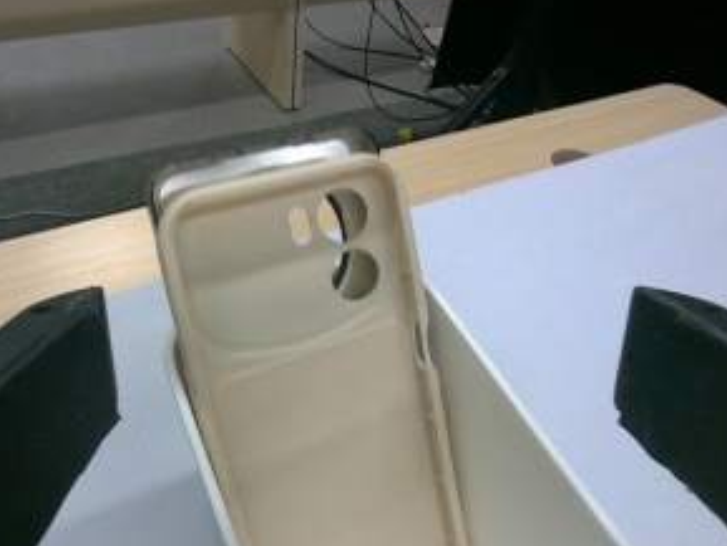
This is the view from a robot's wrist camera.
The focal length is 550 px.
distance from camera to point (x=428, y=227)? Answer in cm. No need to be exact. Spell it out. Thirty-eight centimetres.
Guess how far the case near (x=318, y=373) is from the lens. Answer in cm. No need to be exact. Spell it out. Eighteen centimetres.
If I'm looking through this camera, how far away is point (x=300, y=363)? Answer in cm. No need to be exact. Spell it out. Eighteen centimetres.
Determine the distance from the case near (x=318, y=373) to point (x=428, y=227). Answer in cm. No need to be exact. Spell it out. Twenty-one centimetres.
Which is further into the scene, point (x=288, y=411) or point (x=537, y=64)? Point (x=537, y=64).
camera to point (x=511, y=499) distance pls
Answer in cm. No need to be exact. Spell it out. Eighteen centimetres.
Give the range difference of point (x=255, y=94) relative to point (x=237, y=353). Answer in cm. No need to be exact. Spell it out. One hundred sixty-eight centimetres.
